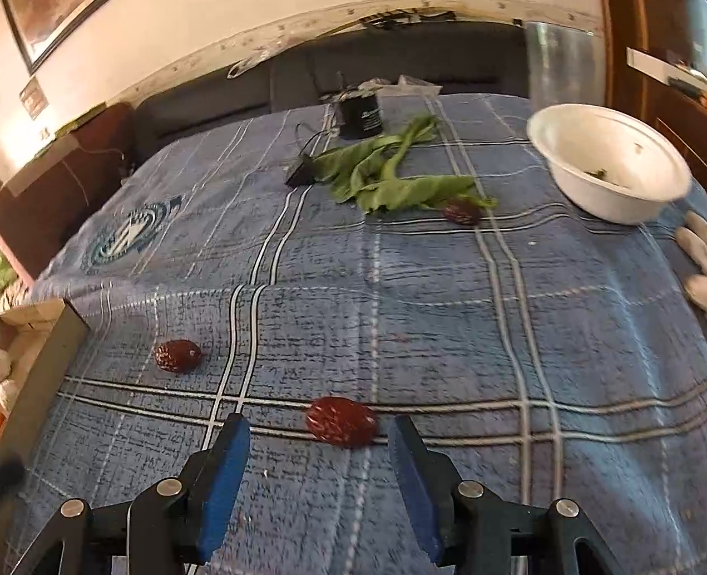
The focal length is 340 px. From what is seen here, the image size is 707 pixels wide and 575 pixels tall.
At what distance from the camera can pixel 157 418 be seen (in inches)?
6.43

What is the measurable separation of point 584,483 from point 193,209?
0.403 m

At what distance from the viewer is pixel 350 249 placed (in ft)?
0.737

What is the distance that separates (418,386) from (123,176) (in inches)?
68.68

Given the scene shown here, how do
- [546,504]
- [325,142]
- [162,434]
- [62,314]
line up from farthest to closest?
[325,142]
[62,314]
[162,434]
[546,504]

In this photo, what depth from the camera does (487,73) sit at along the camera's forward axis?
3.042 feet

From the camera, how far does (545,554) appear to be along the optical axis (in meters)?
0.050

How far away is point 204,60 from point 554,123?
1.593 m

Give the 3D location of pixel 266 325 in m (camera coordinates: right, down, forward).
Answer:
(-0.048, 0.021, 0.186)

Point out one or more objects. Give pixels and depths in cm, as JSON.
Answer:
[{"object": "blue plaid cloth", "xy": [433, 311], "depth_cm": 18.1}]

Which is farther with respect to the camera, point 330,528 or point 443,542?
point 330,528

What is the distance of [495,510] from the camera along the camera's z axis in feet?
0.203

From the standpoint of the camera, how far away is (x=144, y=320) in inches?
8.56

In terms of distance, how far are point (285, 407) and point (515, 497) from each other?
11.6 centimetres

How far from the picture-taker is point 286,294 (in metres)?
0.193

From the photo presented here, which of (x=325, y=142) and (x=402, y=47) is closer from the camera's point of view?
(x=325, y=142)

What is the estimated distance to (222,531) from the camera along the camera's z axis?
6.5 cm

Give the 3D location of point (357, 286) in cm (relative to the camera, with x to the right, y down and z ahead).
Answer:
(0.3, -0.1, 20.0)
